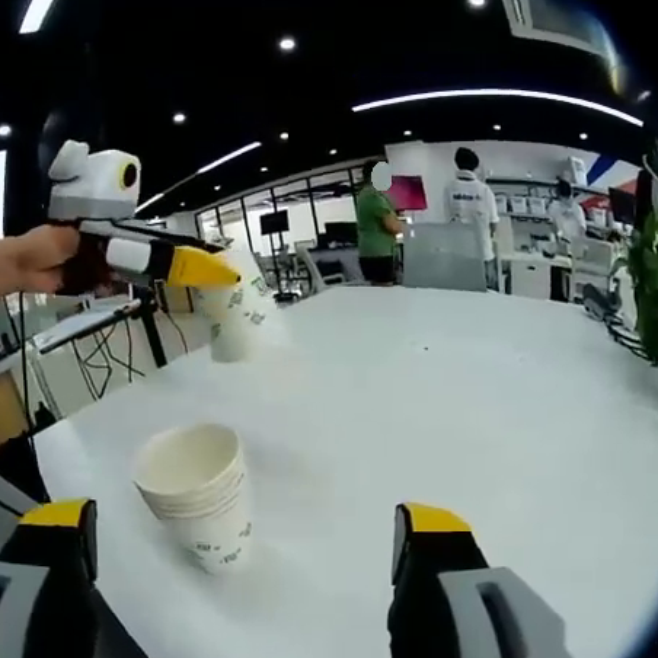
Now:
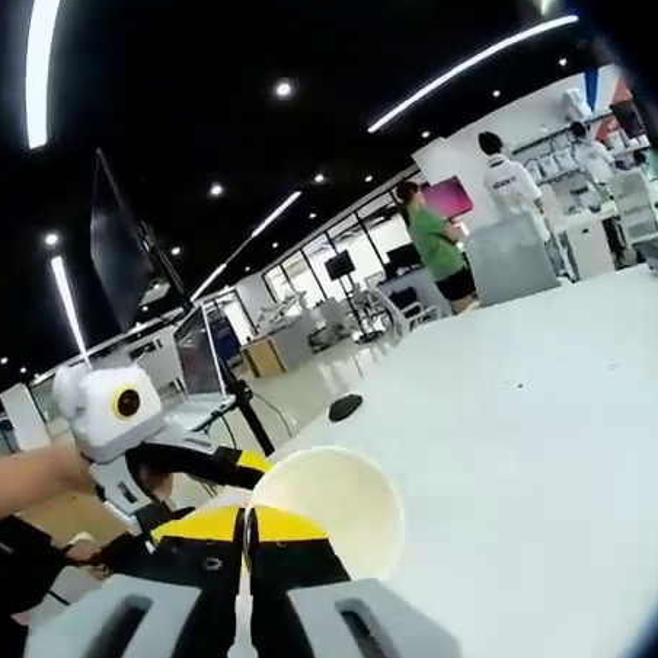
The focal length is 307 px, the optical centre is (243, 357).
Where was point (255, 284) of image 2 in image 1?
[186, 221]
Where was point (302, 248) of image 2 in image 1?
[242, 198]
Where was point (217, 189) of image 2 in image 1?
[182, 118]
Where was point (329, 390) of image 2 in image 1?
hidden
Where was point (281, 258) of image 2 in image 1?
[219, 202]
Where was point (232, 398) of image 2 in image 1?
[137, 301]
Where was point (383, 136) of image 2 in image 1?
[364, 118]
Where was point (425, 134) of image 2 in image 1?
[407, 133]
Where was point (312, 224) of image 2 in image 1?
[260, 178]
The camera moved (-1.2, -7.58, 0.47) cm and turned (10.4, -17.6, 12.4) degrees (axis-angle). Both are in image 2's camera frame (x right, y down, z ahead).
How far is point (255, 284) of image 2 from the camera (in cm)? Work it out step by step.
In image 1: (186, 221)
Lens distortion: too large to triangulate
Depth ≈ 576.5 cm
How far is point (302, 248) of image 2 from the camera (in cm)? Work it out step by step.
In image 1: (242, 198)
Lens distortion: too large to triangulate
Depth ≈ 565.5 cm
